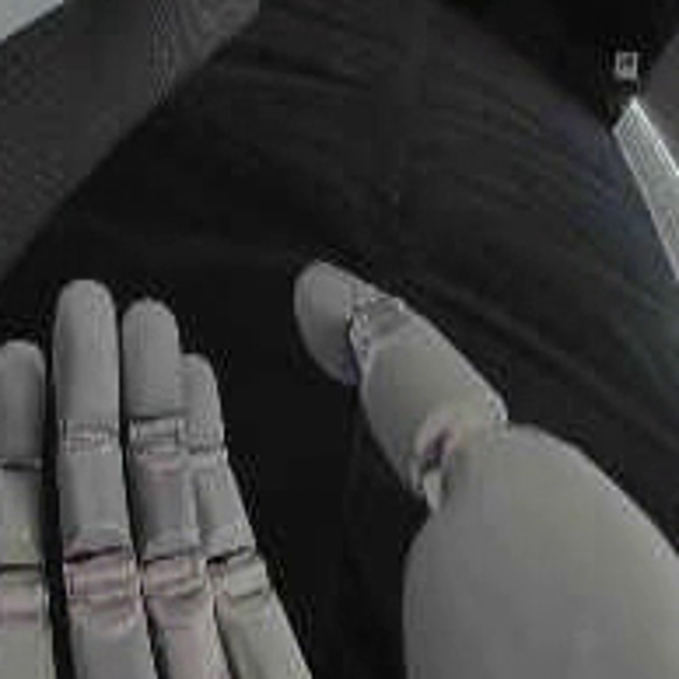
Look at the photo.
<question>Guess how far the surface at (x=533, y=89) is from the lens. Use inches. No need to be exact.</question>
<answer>The depth is 93 in.</answer>
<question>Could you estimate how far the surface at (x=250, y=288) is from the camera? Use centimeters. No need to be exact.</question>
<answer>I'd estimate 88 cm.</answer>
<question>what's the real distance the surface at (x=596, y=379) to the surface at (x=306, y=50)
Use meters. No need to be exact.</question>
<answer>They're about 1.23 m apart.</answer>
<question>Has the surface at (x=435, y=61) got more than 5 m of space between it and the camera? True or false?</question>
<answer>False.</answer>
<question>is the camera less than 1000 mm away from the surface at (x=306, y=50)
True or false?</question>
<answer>False.</answer>
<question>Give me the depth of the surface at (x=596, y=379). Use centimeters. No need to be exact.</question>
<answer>Maybe 117 cm.</answer>
